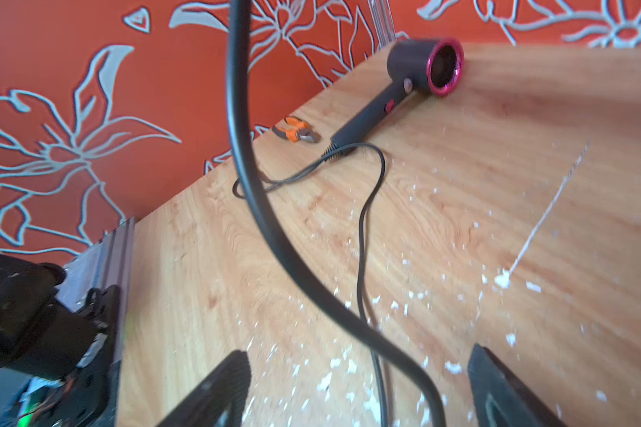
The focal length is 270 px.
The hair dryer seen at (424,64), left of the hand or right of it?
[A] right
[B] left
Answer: [A]
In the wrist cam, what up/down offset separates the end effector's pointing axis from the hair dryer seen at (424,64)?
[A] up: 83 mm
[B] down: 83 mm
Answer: [A]
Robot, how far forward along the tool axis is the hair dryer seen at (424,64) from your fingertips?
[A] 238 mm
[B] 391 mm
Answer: [B]
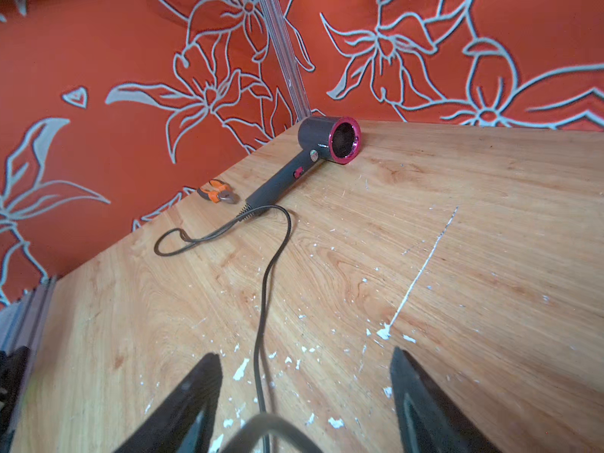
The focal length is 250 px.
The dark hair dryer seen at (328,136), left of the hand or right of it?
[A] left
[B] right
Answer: [B]
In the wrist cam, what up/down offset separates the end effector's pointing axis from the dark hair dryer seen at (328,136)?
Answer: up: 14 mm
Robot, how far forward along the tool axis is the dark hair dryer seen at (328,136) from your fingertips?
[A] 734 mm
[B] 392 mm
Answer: [B]
